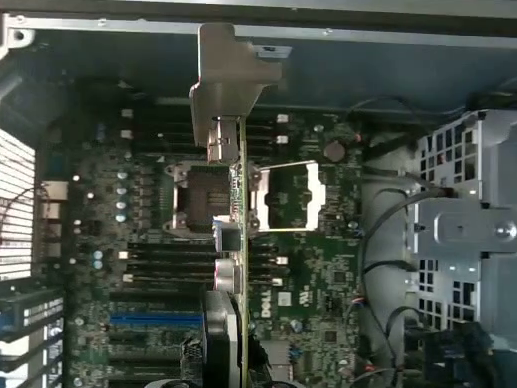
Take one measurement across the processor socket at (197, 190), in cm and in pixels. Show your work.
True size: about 7.4 cm
Edge pixels: (195, 238), (199, 162)
Size in pixels = sqrt((199 - 195)^2 + (238 - 162)^2) = 76 px
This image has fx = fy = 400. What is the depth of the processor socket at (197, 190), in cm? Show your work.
Distance from the camera = focal length * true size / size in pixels = 400 * 7.4 / 76 = 38.9 cm
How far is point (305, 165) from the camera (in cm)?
38.8
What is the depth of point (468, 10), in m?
0.243
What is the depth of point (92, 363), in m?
0.379
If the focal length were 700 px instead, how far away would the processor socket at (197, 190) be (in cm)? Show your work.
Distance from the camera = focal length * true size / size in pixels = 700 * 7.4 / 76 = 68.2 cm
